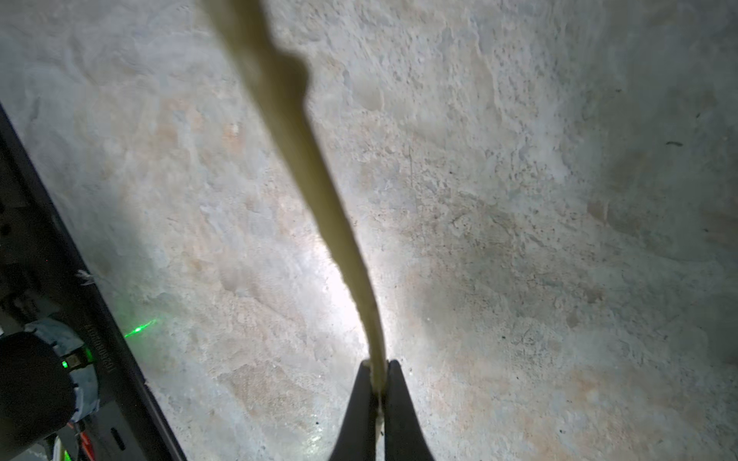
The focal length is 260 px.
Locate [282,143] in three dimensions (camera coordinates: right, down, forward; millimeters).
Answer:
(-48, -41, 134)

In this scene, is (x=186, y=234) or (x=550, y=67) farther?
(x=186, y=234)

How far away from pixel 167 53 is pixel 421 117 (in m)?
0.145

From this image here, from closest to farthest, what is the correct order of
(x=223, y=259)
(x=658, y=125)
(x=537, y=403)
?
(x=658, y=125)
(x=537, y=403)
(x=223, y=259)

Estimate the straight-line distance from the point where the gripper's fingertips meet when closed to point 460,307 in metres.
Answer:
0.054

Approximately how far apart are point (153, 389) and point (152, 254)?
0.281 ft

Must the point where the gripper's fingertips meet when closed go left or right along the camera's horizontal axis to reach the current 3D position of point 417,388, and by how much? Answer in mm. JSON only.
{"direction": "right", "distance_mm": 21}

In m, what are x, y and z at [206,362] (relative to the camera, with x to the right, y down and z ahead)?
(-0.105, 0.078, 0.160)

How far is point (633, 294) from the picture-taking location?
112 millimetres

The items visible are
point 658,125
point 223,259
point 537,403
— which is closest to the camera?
point 658,125

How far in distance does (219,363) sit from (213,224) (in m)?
0.080

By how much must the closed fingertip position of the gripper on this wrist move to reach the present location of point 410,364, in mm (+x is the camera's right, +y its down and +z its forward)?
(18, 16, 40)

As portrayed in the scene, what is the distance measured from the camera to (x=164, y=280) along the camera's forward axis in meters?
0.159

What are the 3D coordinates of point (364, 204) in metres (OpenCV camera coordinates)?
(-0.006, -0.011, 0.131)

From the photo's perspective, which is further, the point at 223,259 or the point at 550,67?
the point at 223,259

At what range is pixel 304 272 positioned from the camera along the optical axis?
0.463 ft

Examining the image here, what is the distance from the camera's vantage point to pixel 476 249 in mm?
123

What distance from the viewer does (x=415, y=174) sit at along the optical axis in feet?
0.409

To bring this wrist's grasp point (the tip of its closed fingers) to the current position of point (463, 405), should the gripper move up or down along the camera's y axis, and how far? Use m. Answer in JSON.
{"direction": "down", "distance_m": 0.034}

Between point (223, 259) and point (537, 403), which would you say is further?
point (223, 259)

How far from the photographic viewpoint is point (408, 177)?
125 millimetres

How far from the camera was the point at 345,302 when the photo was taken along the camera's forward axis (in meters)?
0.138

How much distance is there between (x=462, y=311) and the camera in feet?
0.418

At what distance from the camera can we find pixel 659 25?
0.100 m

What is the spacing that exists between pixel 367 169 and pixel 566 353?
12.4 centimetres

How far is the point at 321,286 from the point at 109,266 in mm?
144

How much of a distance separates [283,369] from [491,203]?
0.465ft
